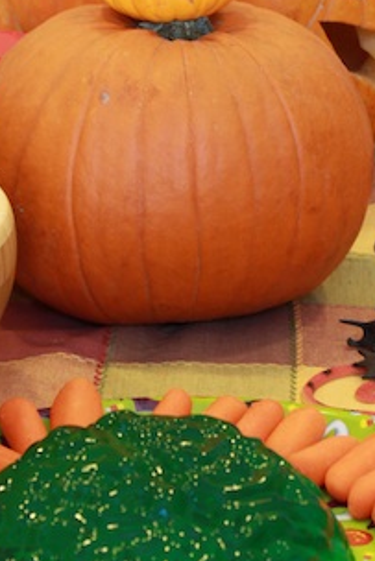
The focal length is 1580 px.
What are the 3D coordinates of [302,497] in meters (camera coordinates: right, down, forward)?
(0.05, 0.10, 0.76)

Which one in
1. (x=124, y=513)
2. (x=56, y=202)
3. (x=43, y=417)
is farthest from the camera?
(x=56, y=202)

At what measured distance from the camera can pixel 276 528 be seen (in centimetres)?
73

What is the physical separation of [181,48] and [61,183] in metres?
0.13

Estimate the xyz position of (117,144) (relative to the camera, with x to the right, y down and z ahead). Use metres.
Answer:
(-0.05, -0.09, 1.08)

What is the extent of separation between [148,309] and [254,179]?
0.12 metres

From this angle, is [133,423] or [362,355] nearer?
[133,423]

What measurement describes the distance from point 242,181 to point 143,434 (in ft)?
1.09

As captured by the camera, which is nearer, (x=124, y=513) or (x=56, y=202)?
(x=124, y=513)

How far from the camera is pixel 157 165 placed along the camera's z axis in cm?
107

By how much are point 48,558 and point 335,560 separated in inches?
5.4

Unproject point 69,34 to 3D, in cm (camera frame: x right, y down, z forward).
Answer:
(-9, -18, 114)

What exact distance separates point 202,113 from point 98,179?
85 mm

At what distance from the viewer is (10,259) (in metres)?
0.94

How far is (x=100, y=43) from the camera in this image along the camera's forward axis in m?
1.11

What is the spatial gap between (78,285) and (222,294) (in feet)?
0.33

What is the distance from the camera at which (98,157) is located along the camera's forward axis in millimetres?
1080

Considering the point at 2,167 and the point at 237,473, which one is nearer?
the point at 237,473

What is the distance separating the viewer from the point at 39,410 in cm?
94

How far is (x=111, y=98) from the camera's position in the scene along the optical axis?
1.08 m

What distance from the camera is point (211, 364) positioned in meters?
1.07

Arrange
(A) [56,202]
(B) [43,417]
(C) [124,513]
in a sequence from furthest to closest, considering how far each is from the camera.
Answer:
(A) [56,202] → (B) [43,417] → (C) [124,513]

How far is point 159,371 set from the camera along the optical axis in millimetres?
1058
